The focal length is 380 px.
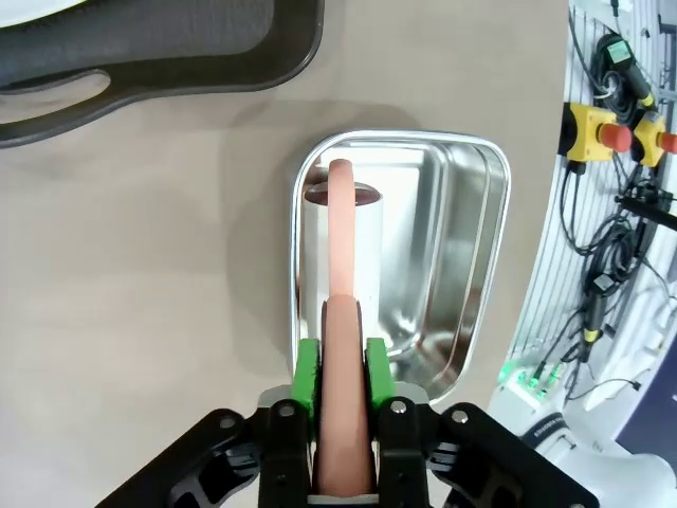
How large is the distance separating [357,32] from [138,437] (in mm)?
322

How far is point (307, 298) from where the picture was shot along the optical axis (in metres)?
0.197

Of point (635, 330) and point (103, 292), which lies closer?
point (103, 292)

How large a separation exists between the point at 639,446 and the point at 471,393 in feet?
2.767

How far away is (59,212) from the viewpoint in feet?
0.568

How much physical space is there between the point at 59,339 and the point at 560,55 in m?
0.427

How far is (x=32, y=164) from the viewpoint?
156 millimetres

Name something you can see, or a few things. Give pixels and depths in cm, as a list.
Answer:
- pan [450, 243]: 25.6 cm

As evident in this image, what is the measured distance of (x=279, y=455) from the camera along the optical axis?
0.087 m

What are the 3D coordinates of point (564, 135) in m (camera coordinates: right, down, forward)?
(0.321, -0.175, 0.460)

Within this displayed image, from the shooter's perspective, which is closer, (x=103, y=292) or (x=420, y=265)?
(x=103, y=292)

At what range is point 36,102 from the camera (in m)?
0.145

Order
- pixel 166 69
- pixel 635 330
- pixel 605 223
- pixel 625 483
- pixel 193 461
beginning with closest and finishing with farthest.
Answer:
1. pixel 193 461
2. pixel 166 69
3. pixel 625 483
4. pixel 605 223
5. pixel 635 330

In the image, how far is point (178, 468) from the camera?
80mm

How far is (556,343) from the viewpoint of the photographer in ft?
1.961

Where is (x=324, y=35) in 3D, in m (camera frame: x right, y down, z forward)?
(-0.008, -0.125, 0.189)

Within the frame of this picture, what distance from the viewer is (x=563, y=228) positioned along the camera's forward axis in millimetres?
549

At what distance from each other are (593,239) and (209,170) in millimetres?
673
